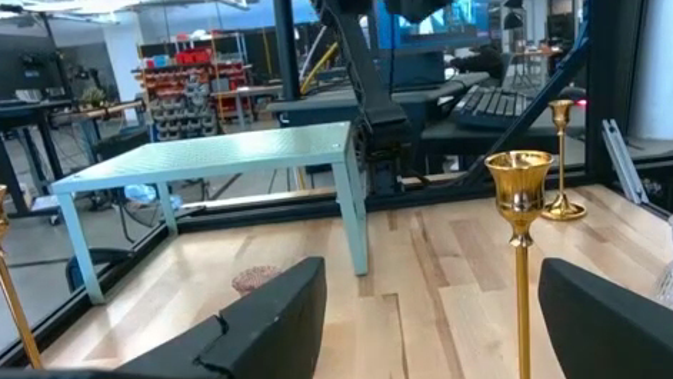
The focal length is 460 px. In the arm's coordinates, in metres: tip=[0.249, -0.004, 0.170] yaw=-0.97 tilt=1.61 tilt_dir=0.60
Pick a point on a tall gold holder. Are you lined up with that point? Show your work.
Tall gold holder: pixel (520, 168)
Spot straight below the gripper: below the picture
Error right in the picture ≈ 0.046 m
Error up in the picture ≈ 0.103 m
Picture right, in the arm's axes = (cos(yaw), sin(yaw)) = (cos(-0.97), sin(-0.97)) = (0.565, -0.825)
Picture up, in the arm's axes = (-sin(yaw), cos(yaw)) = (0.825, 0.565)
Move = error right × picture right + error up × picture up = 0.046 × (0.565, -0.825) + 0.103 × (0.825, 0.565) = (0.111, 0.020) m
Target = tip + move = (0.249, -0.004) + (0.111, 0.020) = (0.360, 0.016) m
Length of the move = √(0.111² + 0.020²) = 0.113 m
Lined up (within 0.02 m)? 0.113 ≥ 0.02, so no
